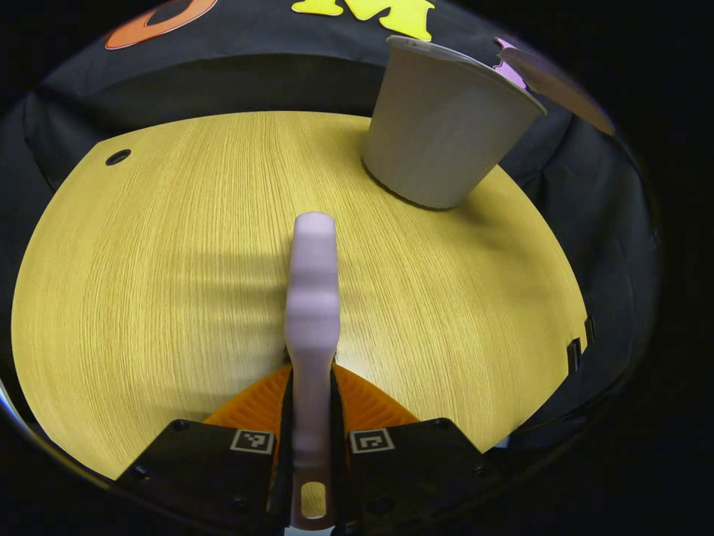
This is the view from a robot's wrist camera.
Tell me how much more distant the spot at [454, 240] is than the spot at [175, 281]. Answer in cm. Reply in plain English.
My estimate is 12.9 centimetres.

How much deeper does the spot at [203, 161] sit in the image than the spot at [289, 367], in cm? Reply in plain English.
About 9.2 centimetres further away.

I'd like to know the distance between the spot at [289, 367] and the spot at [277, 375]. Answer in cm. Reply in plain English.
Looks like 1.1 centimetres.

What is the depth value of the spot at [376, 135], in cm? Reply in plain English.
Depth: 24.6 centimetres.

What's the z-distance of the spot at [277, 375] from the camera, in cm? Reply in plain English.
Roughly 12.1 centimetres from the viewpoint.

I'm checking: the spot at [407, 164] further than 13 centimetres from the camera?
yes

